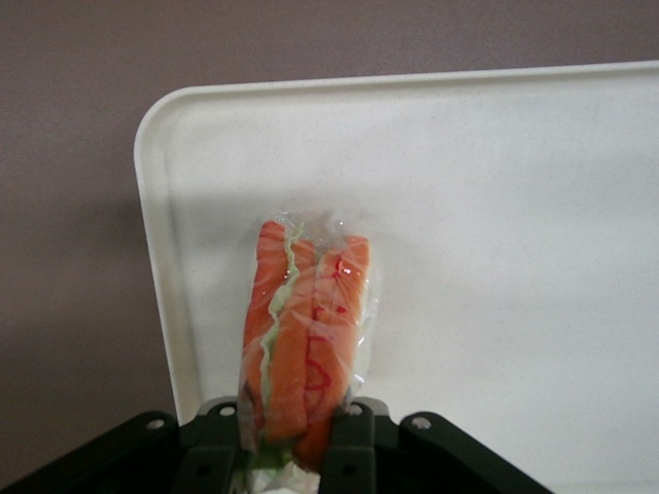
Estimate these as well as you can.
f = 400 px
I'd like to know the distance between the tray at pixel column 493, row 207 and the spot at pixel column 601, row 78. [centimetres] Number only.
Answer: 8.1
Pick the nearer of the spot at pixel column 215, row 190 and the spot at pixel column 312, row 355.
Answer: spot at pixel column 312, row 355
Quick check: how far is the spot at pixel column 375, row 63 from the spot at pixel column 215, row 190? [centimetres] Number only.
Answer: 10.4
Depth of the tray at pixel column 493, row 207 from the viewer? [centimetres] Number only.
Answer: 21.2
